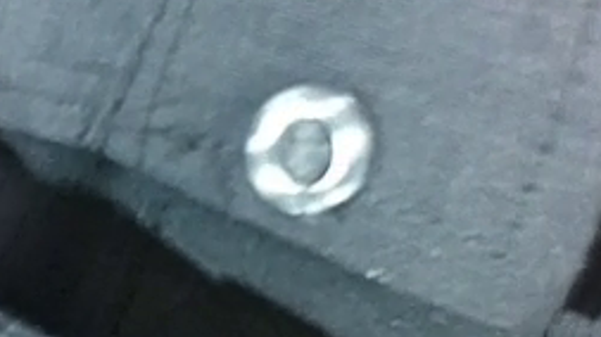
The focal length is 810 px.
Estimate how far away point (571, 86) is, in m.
0.068
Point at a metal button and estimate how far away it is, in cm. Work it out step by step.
Location: (310, 143)
Endpoints: (310, 86), (310, 214)
Size in the image = 214 − 86 = 128 px
Physical size ≈ 1.3 cm
Depth = focal length × physical size / size in the image = 810 × 1.3 / 128 = 8.2 cm
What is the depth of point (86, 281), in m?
0.118
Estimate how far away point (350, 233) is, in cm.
8.3
